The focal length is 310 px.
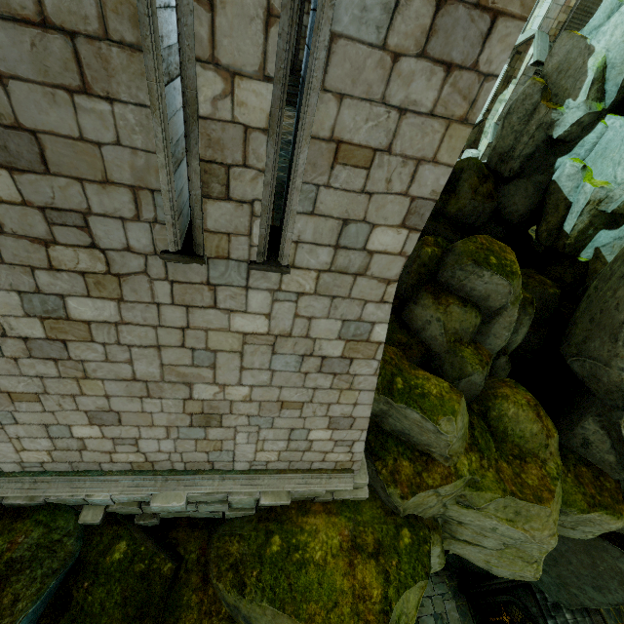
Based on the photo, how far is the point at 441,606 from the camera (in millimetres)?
17812

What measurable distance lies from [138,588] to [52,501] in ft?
7.13

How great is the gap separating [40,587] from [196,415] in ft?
11.5

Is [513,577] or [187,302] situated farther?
[513,577]

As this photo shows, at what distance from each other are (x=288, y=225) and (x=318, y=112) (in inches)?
43.0

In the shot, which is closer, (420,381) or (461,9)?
(461,9)

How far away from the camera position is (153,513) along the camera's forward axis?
633cm

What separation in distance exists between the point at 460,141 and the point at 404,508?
720 cm

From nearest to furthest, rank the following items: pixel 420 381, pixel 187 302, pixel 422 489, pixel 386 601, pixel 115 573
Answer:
1. pixel 187 302
2. pixel 115 573
3. pixel 386 601
4. pixel 422 489
5. pixel 420 381

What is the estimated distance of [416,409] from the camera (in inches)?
281

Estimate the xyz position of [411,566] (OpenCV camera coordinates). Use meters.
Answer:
(2.04, 5.22, 6.38)

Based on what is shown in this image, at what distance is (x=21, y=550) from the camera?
16.1ft

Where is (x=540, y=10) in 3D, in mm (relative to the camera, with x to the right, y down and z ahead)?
(14450, -19072, 19719)

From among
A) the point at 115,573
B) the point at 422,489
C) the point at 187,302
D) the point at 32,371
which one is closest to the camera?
the point at 187,302

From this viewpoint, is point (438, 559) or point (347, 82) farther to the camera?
point (438, 559)

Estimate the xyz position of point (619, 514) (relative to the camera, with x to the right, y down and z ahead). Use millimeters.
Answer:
(8011, 5269, 8125)

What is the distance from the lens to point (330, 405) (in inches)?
211

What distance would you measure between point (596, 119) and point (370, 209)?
14376 millimetres

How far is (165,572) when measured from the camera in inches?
226

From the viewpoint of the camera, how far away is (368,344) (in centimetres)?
465

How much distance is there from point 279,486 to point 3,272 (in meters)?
5.60

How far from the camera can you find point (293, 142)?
10.00 ft

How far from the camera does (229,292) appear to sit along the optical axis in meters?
3.89
